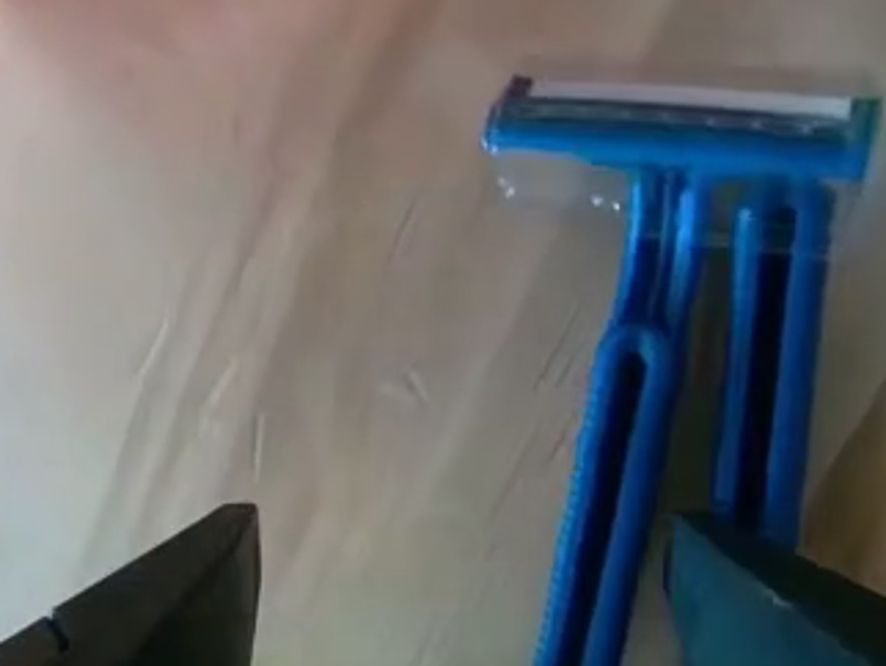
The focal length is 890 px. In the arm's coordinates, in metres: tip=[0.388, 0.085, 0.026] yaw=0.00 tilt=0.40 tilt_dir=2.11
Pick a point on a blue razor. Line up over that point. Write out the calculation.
Blue razor: pixel (645, 427)
Spot straight below the gripper: (475, 550)
Offset right in the picture ≈ 0.022 m
Offset up in the picture ≈ 0.017 m
Picture right, in the arm's axes = (cos(yaw), sin(yaw)) = (cos(0.00), sin(0.00)) = (1.000, 0.000)
Picture up, in the arm's axes = (-sin(yaw), cos(yaw)) = (0.000, 1.000)
Move = offset right · picture right + offset up · picture up = 0.022 · (1.000, 0.000) + 0.017 · (0.000, 1.000) = (0.022, 0.017) m
Target = tip + move = (0.388, 0.085) + (0.022, 0.017) = (0.410, 0.102) m
Distance to move = √(0.022² + 0.017²) = 0.028 m
Lined up before moving (within 0.02 m)? 0.028 ≥ 0.02, so no
